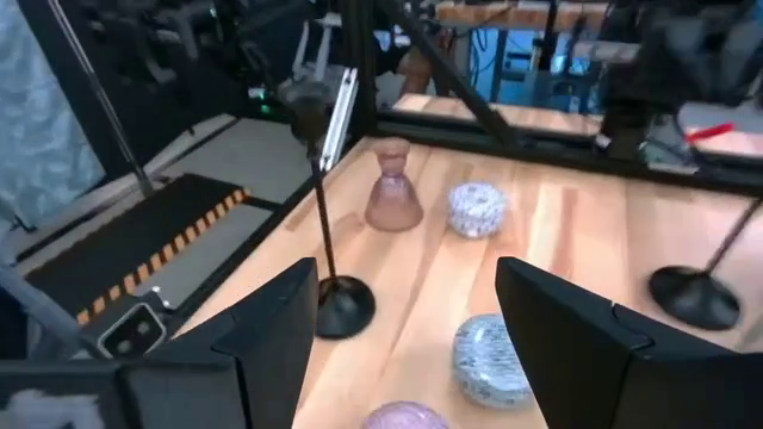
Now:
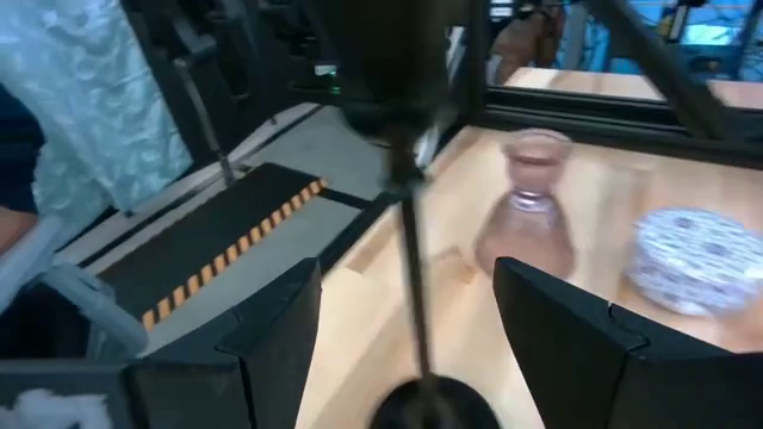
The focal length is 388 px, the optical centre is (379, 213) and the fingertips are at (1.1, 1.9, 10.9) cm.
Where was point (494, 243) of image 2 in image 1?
[374, 207]
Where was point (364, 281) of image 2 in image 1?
[295, 236]
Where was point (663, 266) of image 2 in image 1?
[457, 211]
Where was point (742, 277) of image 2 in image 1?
[494, 212]
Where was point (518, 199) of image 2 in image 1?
[385, 179]
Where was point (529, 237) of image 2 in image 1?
[393, 201]
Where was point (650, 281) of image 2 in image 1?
[454, 221]
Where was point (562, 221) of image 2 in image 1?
[412, 191]
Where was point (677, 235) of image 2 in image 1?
[466, 194]
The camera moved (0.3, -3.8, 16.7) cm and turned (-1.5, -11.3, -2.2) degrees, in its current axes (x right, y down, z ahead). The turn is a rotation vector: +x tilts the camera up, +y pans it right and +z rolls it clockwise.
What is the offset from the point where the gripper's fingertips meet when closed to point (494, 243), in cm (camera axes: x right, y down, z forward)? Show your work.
Same point in image 1: (374, 207)
Lens distortion: small
Without the rotation = (374, 207) rotated by (1.5, 11.3, 2.2) degrees = (452, 198)
Parallax in y = 198 - 243 = -45 px
Pixels from centre = 198 - 213 = -15 px
Depth = (focal length × move down - pixels from centre × move ahead) / parallax = (388 × (-3.8) - (-15) × 16.7) / (-45) = (-1474.4 - (-250.5)) / (-45) = -1223.9 / (-45) = 27.2 cm
Right of the camera = (x - centre x) × depth / focal length = (494 - 379) × 27.2 / 388 = 8.1 cm
Down from the camera = (y - centre y) × depth / focal length = (243 - 213) × 27.2 / 388 = 2.1 cm
From the fingertips = (right, down, depth) - fingertips = (8.1, 2.1, 27.2) - (1.1, 1.9, 10.9) = (7.0, 0.2, 16.3) cm
Would the fingertips close on that exact spot? no
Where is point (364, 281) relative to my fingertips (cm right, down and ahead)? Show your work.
Same point in image 1: (295, 236)
Lens distortion: small
Without the rotation = (295, 236) rotated by (1.5, 11.3, 2.2) degrees = (372, 224)
Parallax in y = 224 - 281 = -57 px
Pixels from centre = 224 - 213 = 11 px
Depth = (focal length × move down - pixels from centre × move ahead) / parallax = (388 × (-3.8) - 11 × 16.7) / (-57) = (-1474.4 - 183.7) / (-57) = -1658.1 / (-57) = 29.1 cm
Right of the camera = (x - centre x) × depth / focal length = (364 - 379) × 29.1 / 388 = -1.1 cm
Down from the camera = (y - centre y) × depth / focal length = (281 - 213) × 29.1 / 388 = 5.1 cm
From the fingertips = (right, down, depth) - fingertips = (-1.1, 5.1, 29.1) - (1.1, 1.9, 10.9) = (-2.2, 3.2, 18.2) cm
Would the fingertips close on that exact spot? no
